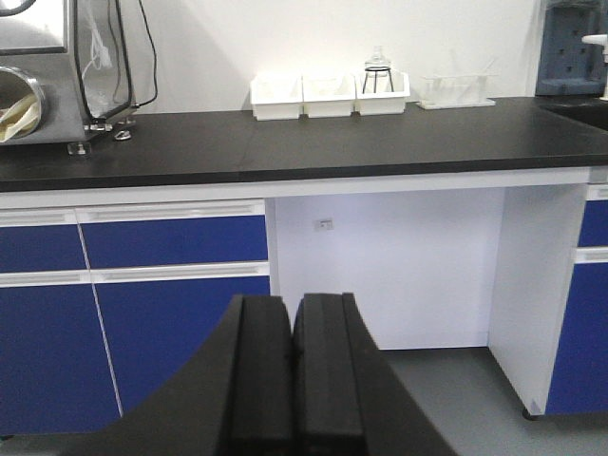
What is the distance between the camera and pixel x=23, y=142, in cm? 108.0 centimetres
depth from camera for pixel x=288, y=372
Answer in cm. 8.7 centimetres
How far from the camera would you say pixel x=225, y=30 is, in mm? 1512 millimetres
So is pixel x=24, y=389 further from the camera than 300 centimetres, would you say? no
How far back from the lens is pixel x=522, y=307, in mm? 1257 millimetres
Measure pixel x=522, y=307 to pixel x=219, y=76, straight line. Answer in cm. 114.6 centimetres
